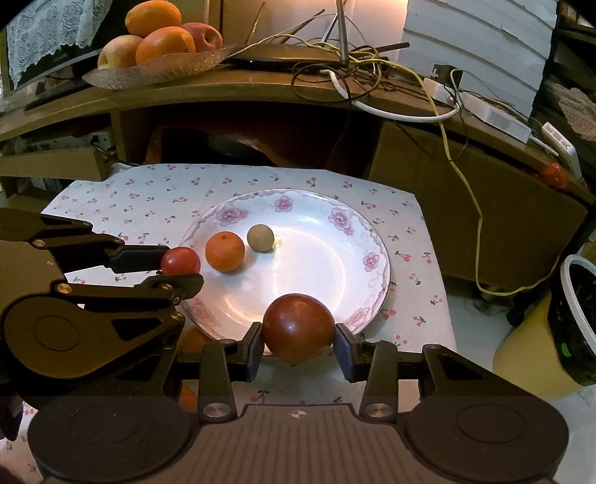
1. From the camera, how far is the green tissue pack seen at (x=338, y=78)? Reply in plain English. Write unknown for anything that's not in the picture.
unknown
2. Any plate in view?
yes
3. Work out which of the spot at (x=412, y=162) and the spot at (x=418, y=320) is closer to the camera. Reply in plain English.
Comparing the spot at (x=412, y=162) with the spot at (x=418, y=320), the nearer to the camera is the spot at (x=418, y=320).
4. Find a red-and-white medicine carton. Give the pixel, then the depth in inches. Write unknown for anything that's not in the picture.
unknown
